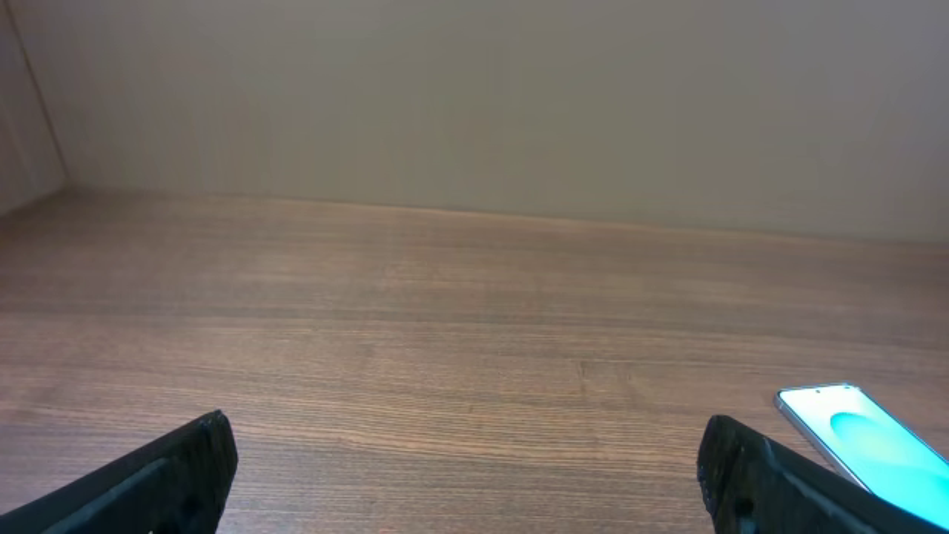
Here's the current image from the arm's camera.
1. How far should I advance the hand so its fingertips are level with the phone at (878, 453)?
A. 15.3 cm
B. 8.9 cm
A
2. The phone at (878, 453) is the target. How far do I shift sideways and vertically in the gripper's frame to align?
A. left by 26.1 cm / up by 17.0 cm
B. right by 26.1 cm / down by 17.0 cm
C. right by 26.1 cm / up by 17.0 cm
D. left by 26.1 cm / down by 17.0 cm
B
